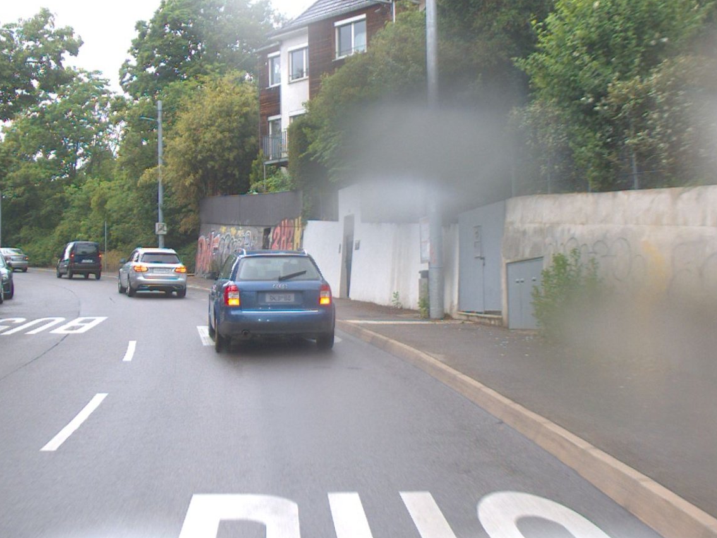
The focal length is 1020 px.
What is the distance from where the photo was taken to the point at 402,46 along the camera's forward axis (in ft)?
81.7

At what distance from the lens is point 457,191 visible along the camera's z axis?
20425mm

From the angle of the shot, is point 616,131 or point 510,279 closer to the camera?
point 616,131

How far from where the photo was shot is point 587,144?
44.9ft

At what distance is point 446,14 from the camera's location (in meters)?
22.0

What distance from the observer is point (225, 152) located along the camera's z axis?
158 ft

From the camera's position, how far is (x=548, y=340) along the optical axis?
574 inches

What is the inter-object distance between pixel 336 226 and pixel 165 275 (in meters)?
5.33

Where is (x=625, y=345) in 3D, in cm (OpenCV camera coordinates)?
(308, 83, 1192)

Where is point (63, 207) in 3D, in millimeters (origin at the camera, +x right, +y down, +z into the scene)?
(-22377, -4437, 76547)

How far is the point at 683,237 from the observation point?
11.3 m

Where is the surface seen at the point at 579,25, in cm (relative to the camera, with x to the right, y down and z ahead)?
(294, -309, 1363)

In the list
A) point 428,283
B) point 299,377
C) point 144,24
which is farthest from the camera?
point 144,24

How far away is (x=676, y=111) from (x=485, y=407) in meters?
3.99

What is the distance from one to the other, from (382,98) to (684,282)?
1265 centimetres

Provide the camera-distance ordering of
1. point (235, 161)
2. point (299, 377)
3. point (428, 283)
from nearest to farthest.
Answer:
point (299, 377)
point (428, 283)
point (235, 161)

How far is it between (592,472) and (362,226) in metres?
21.3

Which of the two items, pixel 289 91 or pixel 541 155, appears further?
pixel 289 91

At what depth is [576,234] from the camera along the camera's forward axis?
14502 mm

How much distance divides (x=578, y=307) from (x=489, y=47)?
8.04m

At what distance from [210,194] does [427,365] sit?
3705 centimetres

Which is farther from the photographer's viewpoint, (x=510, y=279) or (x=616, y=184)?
(x=510, y=279)

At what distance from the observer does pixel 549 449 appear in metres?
7.75
